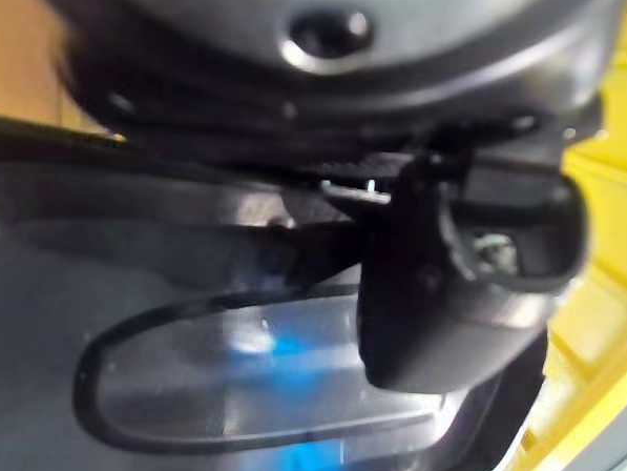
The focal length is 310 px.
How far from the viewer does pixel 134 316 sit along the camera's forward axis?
0.301ft

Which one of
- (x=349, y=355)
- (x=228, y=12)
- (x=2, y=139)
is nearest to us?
(x=228, y=12)

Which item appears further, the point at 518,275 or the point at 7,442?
the point at 7,442

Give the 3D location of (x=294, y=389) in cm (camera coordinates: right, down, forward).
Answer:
(-0.7, 5.7, 11.4)

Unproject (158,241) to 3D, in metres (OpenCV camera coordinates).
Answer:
(-0.043, 0.002, 0.087)

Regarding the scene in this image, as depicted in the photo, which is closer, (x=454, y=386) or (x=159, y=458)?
(x=454, y=386)

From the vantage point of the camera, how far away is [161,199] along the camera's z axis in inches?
3.25

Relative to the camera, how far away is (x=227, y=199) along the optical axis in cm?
8.7

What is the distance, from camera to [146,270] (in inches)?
3.49

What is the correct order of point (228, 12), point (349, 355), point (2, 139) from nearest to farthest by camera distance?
point (228, 12) < point (2, 139) < point (349, 355)

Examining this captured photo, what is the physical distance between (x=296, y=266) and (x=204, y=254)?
28 millimetres

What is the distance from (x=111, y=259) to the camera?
8.5cm

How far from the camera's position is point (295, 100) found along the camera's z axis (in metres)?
0.05

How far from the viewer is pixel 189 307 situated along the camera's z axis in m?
0.10

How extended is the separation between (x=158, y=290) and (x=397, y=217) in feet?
0.23

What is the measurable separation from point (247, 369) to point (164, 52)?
0.09m

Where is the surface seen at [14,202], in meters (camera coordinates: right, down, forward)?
(-0.067, -0.007, 0.071)

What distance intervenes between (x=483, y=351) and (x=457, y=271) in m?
0.02

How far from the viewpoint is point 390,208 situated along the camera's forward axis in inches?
2.86

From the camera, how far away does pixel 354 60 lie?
0.05 metres

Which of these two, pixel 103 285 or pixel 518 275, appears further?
pixel 103 285

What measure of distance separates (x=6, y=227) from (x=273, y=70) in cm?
7.3
